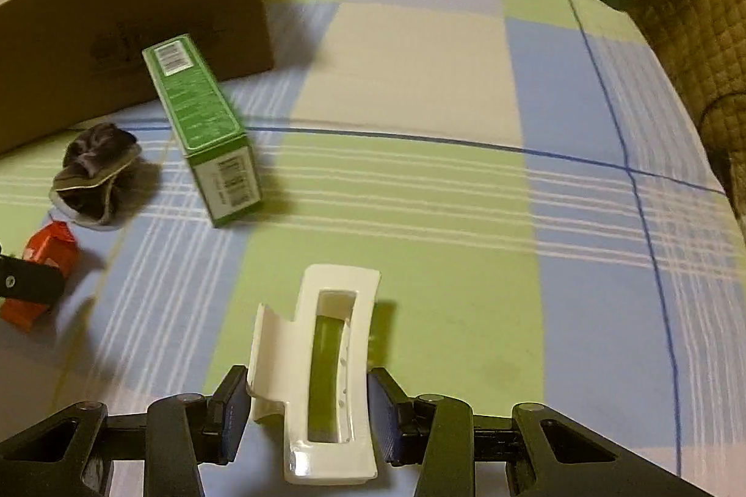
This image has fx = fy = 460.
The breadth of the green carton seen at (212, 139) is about 0.030 metres.
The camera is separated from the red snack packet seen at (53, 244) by 0.211 metres.
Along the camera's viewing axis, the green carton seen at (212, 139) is 0.198 metres out.
